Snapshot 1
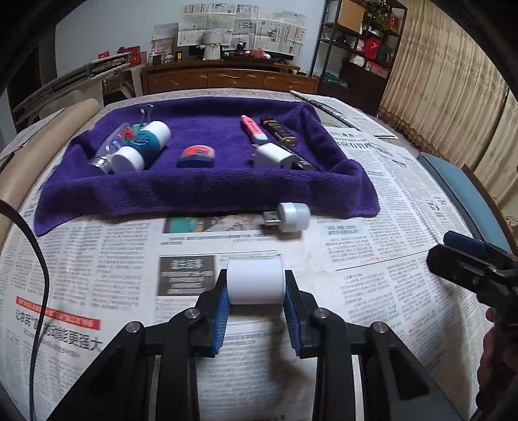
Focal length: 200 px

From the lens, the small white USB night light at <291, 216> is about 14.3 cm away.
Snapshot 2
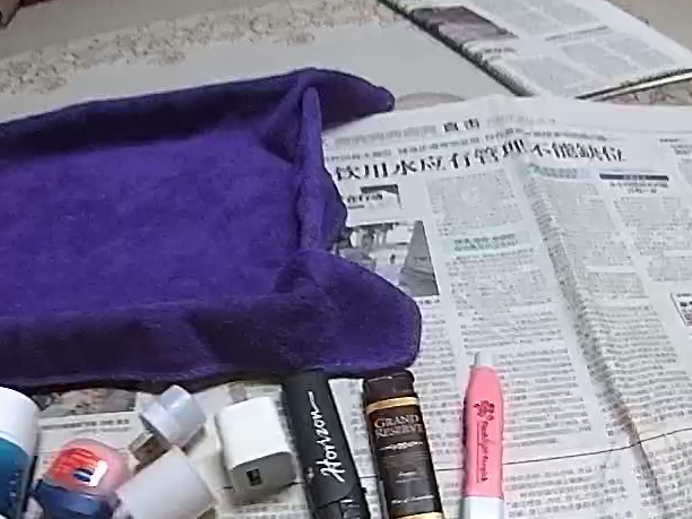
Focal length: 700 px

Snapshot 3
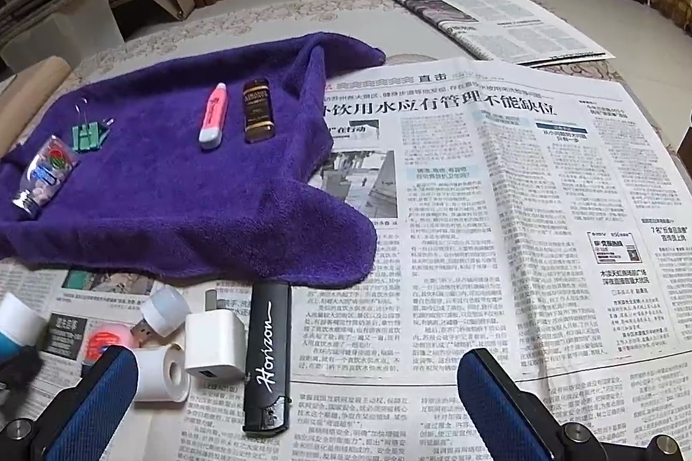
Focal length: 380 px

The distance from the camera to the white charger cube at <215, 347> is 16.3 cm.
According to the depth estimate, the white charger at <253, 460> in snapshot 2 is 26.3 cm from the camera.
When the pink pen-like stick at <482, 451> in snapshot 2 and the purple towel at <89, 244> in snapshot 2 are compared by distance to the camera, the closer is the pink pen-like stick.
